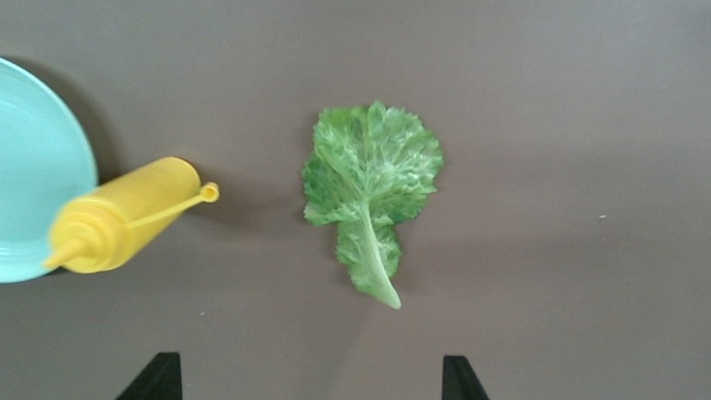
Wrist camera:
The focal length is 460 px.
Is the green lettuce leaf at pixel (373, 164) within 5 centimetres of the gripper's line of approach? No.
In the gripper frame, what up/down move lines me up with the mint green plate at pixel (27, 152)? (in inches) In gripper coordinates, the vertical correction needed to align with the mint green plate at pixel (27, 152) is 3 inches up.
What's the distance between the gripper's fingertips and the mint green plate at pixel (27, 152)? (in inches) Measured at the fingertips, my distance to the mint green plate at pixel (27, 152) is 14 inches.
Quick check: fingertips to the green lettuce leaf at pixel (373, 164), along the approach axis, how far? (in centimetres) Measured along the approach axis, the fingertips are short of the green lettuce leaf at pixel (373, 164) by 23 centimetres.
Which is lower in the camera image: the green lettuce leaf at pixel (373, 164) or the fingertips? The fingertips are lower in the camera image.
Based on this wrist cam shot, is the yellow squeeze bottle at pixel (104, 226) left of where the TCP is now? Yes.
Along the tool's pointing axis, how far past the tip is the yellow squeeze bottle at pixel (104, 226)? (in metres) Projected onto the approach axis, the distance from the fingertips to the yellow squeeze bottle at pixel (104, 226) comes to 0.11 metres.
